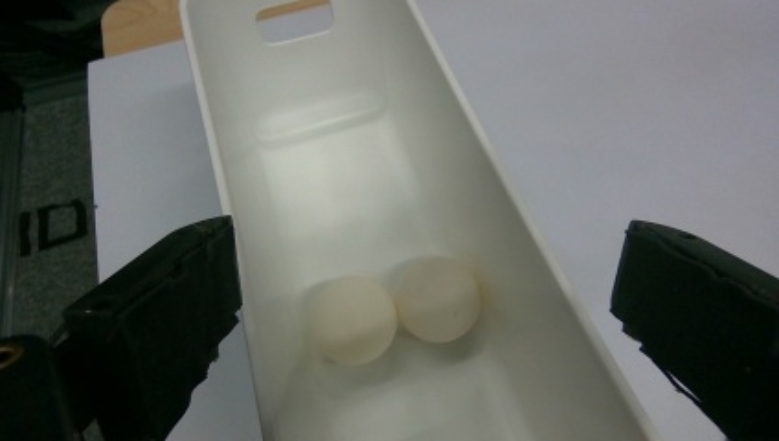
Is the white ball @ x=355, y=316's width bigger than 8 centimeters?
No.
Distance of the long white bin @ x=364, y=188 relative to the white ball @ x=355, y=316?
The vector from the white ball @ x=355, y=316 to the long white bin @ x=364, y=188 has a length of 8.6 centimeters.
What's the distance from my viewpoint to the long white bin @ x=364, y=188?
The long white bin @ x=364, y=188 lies at roughly 24.1 centimeters from the camera.
